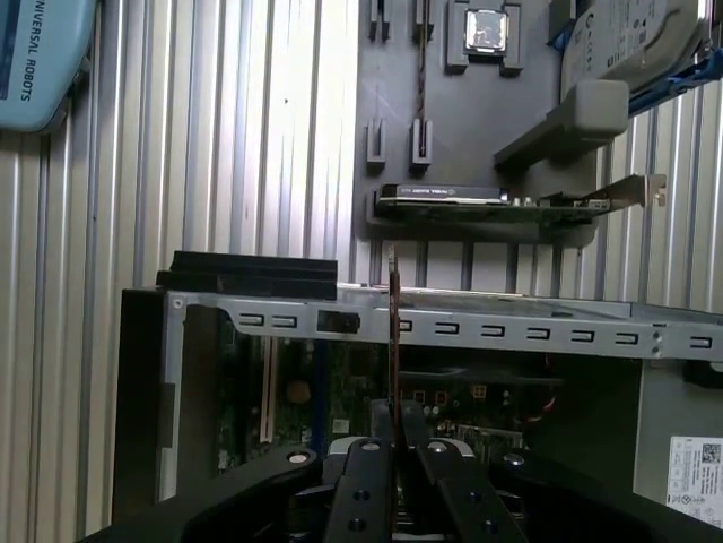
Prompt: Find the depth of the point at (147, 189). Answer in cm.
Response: 36.8

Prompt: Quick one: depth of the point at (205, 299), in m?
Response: 0.208

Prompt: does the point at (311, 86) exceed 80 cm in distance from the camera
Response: No

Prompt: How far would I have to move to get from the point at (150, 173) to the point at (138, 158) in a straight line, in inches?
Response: 0.6

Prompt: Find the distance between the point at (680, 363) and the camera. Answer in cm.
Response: 23.1

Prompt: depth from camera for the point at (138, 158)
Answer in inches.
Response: 14.5

